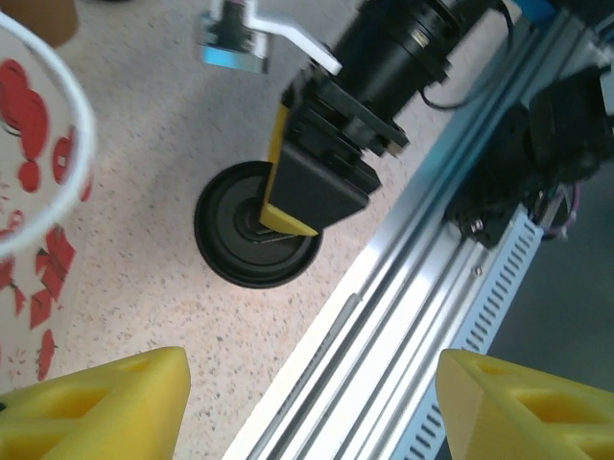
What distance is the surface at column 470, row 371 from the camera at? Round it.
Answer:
3 inches.
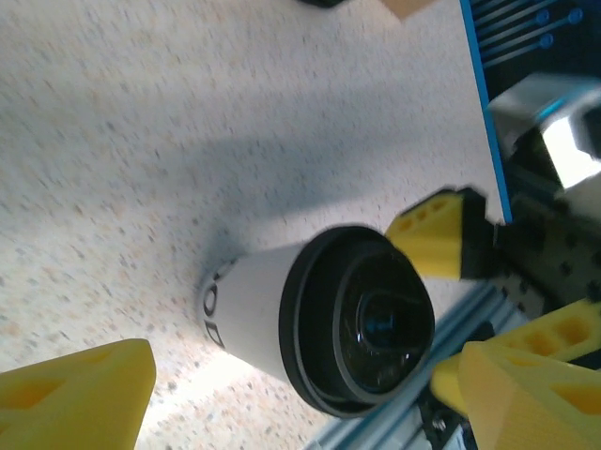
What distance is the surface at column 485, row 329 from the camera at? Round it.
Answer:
20 inches.
